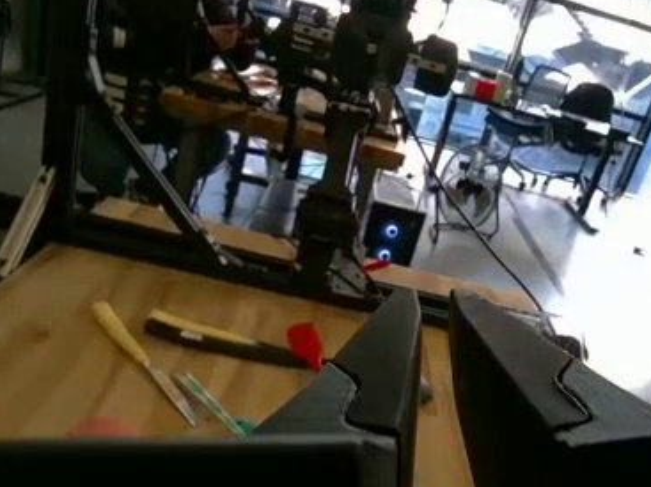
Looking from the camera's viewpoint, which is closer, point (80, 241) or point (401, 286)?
point (80, 241)

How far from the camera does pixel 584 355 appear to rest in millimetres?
835

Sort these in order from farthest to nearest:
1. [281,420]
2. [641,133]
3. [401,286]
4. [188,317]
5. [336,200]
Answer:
1. [641,133]
2. [401,286]
3. [336,200]
4. [188,317]
5. [281,420]

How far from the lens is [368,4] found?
591 millimetres

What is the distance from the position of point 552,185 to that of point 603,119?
0.76 metres

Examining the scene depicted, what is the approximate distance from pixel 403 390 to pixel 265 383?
2.020 ft

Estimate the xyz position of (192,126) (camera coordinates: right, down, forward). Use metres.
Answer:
(-0.399, -0.358, 1.800)

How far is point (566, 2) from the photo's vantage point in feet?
13.62

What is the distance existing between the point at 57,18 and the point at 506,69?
420.6 centimetres

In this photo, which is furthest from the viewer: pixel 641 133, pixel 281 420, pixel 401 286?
pixel 641 133

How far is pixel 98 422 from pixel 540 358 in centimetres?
56.3

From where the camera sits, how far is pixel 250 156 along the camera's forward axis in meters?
3.36

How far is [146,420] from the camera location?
0.58 metres

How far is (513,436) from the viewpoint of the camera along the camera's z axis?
0.07 m

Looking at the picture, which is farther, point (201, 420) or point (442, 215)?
point (442, 215)

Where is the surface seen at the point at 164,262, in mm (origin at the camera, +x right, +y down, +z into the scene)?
(-224, 26, 844)

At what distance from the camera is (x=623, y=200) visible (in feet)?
15.19

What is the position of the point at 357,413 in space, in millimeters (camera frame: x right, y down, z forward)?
(4, 18, 63)

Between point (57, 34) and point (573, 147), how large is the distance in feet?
14.48

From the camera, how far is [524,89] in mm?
4410

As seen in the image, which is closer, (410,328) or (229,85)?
(410,328)

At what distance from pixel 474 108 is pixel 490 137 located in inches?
10.15

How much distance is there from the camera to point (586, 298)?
10.502 feet
